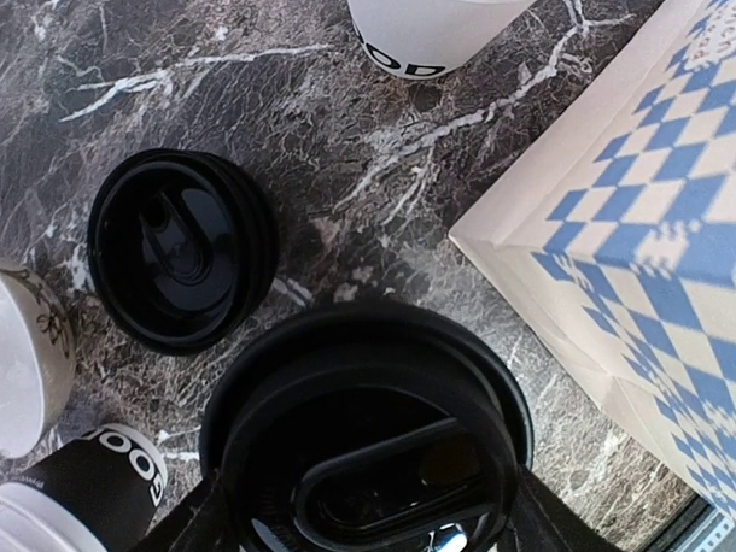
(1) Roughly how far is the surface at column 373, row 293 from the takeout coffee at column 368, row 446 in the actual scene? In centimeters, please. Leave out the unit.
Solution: 13.1
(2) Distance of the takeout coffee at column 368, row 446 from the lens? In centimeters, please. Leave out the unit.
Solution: 8.4
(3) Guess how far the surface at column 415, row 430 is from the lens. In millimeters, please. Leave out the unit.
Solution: 83
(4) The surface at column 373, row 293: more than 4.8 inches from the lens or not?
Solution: yes
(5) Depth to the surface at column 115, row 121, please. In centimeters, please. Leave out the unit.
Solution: 19.5
